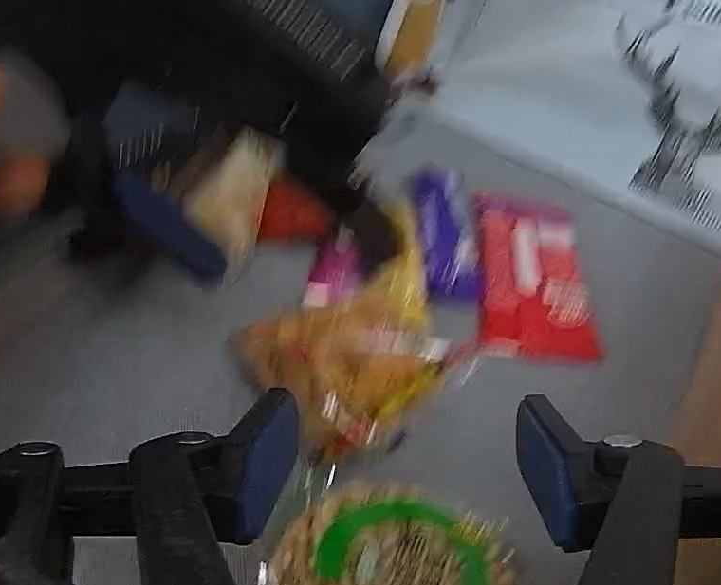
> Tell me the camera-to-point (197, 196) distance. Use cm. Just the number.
37
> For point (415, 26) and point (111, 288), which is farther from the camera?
point (415, 26)
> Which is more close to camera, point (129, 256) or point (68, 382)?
point (68, 382)
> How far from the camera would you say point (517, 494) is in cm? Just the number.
29
